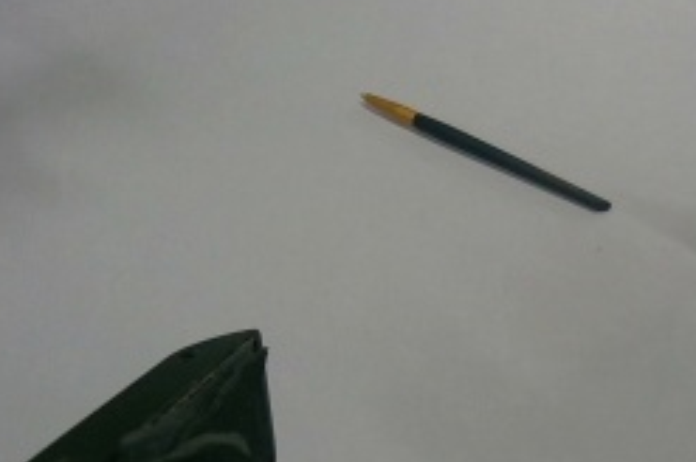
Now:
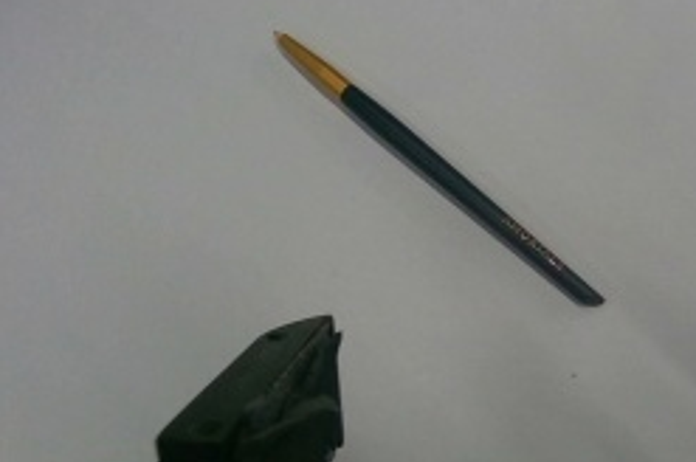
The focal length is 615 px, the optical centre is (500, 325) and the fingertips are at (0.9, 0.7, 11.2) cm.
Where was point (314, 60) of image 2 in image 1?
[390, 104]
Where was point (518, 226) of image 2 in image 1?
[545, 172]
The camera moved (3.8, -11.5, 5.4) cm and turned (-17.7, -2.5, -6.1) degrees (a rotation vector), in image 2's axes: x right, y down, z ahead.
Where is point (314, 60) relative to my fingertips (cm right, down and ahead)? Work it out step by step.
Match in image 1: (390, 104)
Lens distortion: small
Corrected for the turn = (390, 104) rotated by (17.7, 2.5, 6.1) degrees = (439, -155)
Parallax in y = -155 - 60 = -215 px
Pixels from centre = -155 - 325 = -480 px
Depth = (focal length · move down - pixels from centre · move ahead) / parallax = (615 · (-11.5) - (-480) · 5.4) / (-215) = (-7072.5 - (-2592)) / (-215) = -4480.5 / (-215) = 20.8 cm
Right of the camera = (x - centre x) · depth / focal length = (314 - 500) · 20.8 / 615 = -6.3 cm
Down from the camera = (y - centre y) · depth / focal length = (60 - 325) · 20.8 / 615 = -9.0 cm
Offset = (right, down, depth) - fingertips = (-6.3, -9.0, 20.8) - (0.9, 0.7, 11.2) = (-7.2, -9.7, 9.6) cm
Between the fingers? no
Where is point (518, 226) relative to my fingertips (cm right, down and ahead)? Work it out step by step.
Match in image 1: (545, 172)
Lens distortion: small
Corrected for the turn = (545, 172) rotated by (17.7, 2.5, 6.1) degrees = (610, -47)
Parallax in y = -47 - 226 = -273 px
Pixels from centre = -47 - 325 = -372 px
Depth = (focal length · move down - pixels from centre · move ahead) / parallax = (615 · (-11.5) - (-372) · 5.4) / (-273) = (-7072.5 - (-2008.8)) / (-273) = -5063.7 / (-273) = 18.5 cm
Right of the camera = (x - centre x) · depth / focal length = (518 - 500) · 18.5 / 615 = 0.5 cm
Down from the camera = (y - centre y) · depth / focal length = (226 - 325) · 18.5 / 615 = -3.0 cm
Offset = (right, down, depth) - fingertips = (0.5, -3.0, 18.5) - (0.9, 0.7, 11.2) = (-0.4, -3.7, 7.3) cm
Between the fingers? no
